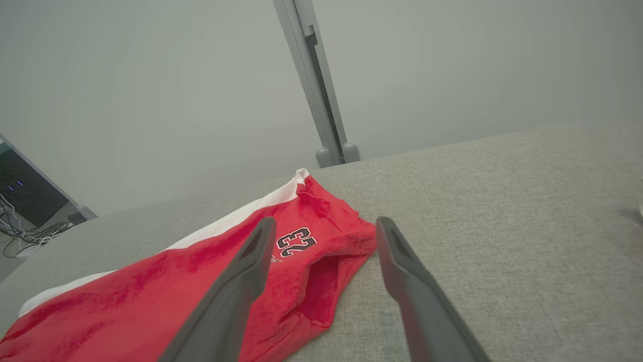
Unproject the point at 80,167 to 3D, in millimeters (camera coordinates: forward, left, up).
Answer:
(807, 805, 113)

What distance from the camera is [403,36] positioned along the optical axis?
0.477 metres

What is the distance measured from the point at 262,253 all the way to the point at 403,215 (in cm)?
16.3

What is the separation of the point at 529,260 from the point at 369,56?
487 millimetres

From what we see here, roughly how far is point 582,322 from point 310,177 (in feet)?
0.771

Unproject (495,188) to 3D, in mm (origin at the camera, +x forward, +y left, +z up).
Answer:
(217, -154, 11)

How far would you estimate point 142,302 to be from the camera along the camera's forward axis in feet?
0.626

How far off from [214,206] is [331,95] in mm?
379

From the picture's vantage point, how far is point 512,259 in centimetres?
16.2

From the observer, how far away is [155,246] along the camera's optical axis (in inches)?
11.86

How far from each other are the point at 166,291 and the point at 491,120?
68.3 cm

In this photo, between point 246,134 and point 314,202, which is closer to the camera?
point 314,202

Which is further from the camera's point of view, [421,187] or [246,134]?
[246,134]

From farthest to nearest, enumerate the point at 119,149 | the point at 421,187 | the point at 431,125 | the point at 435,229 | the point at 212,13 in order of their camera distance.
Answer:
the point at 119,149, the point at 431,125, the point at 212,13, the point at 421,187, the point at 435,229

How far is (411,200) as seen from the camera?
235mm

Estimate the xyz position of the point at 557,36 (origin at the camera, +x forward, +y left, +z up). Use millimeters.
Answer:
(441, -447, 309)

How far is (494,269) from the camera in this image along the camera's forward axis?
0.160 meters

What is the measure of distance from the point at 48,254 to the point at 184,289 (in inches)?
15.97

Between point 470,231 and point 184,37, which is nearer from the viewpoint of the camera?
point 470,231

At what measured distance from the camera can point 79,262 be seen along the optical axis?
33.3 centimetres

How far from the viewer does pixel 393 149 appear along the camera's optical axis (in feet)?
2.105

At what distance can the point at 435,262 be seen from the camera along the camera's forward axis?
176 mm

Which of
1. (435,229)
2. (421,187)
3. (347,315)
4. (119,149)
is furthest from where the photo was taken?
(119,149)
